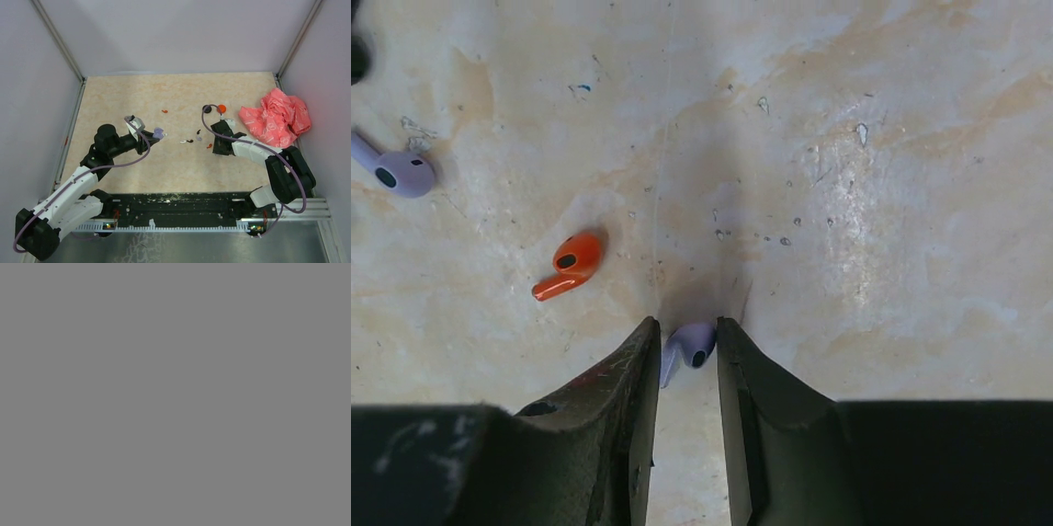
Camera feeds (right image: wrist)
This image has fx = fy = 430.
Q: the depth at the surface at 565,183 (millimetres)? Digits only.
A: 138
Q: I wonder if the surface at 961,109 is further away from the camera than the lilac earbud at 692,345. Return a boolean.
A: False
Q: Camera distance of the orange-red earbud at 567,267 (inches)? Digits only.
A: 5.2
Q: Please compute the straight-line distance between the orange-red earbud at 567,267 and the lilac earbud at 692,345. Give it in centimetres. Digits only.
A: 5.0
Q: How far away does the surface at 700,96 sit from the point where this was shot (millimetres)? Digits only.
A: 126
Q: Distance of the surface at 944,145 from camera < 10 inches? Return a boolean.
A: True
